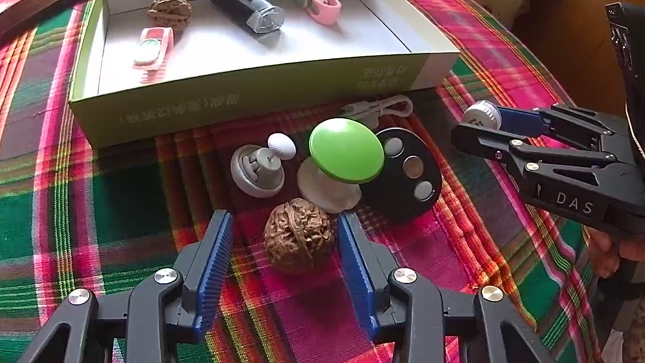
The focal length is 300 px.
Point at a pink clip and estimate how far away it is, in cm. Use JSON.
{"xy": [320, 4], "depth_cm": 22.0}
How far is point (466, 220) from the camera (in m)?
0.14
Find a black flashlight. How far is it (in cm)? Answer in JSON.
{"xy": [241, 2], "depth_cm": 20.3}
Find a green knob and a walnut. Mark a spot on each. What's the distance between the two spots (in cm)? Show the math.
Green knob: at (344, 147), depth ≈ 12.4 cm
Walnut: at (298, 231), depth ≈ 10.5 cm
Gap across the image ≈ 3.6 cm
Depth gap = 12.4 - 10.5 = 1.9 cm
Total distance = √(gap across the image² + depth gap²) = √(3.6² + 1.9²) = 4.1 cm
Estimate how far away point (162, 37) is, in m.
0.17
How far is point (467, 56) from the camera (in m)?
0.25
